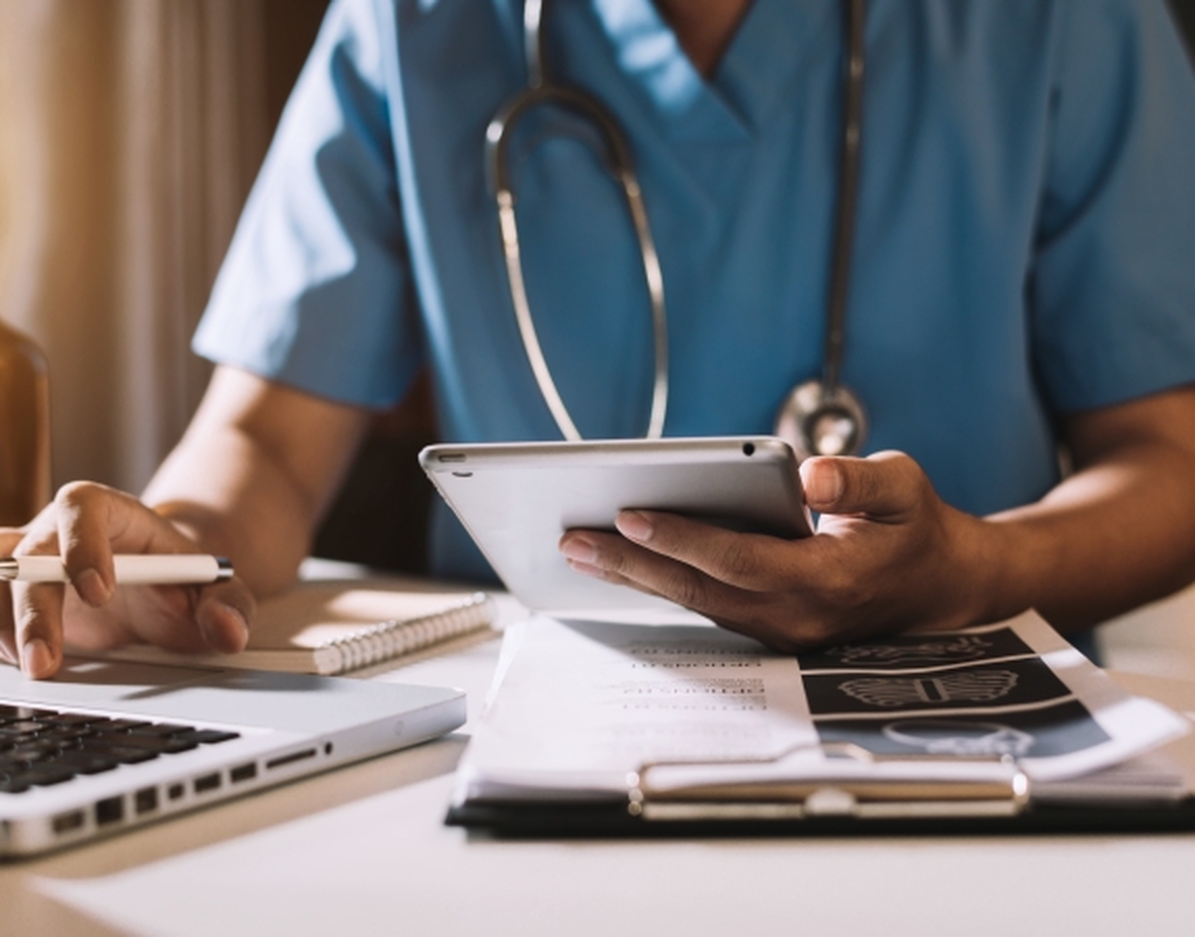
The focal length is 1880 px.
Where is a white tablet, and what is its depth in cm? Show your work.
Position in the image: (598, 492)
Edge pixels: (456, 513), (798, 488)
Span in the image = √((798 - 456)² + (513 - 488)²) = 343 px
Physical span ≈ 12.2 cm
Depth = focal length × physical span / span in the image = 1880 × 12.2 / 343 = 66.9 cm
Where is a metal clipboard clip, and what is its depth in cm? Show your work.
Position in the image: (827, 788)
Edge pixels: (627, 788), (1027, 783)
Span in the image = √((1027 - 627)² + (788 - 783)²) = 400 px
Physical span ≈ 11.9 cm
Depth = focal length × physical span / span in the image = 1880 × 11.9 / 400 = 55.9 cm
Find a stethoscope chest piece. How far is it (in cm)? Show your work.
Position in the image: (823, 421)
Edge pixels: (777, 413), (867, 429)
Span in the image = √((867 - 777)² + (429 - 413)²) = 91 px
Physical span ≈ 4.8 cm
Depth = focal length × physical span / span in the image = 1880 × 4.8 / 91 = 99.2 cm
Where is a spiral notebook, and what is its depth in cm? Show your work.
Position in the image: (342, 627)
Edge pixels: (75, 652), (492, 611)
Span in the image = √((492 - 75)² + (652 - 611)²) = 419 px
Physical span ≈ 18.4 cm
Depth = focal length × physical span / span in the image = 1880 × 18.4 / 419 = 82.6 cm
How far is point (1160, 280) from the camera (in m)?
1.000
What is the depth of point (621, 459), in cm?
63.3
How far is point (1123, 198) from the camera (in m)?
0.997
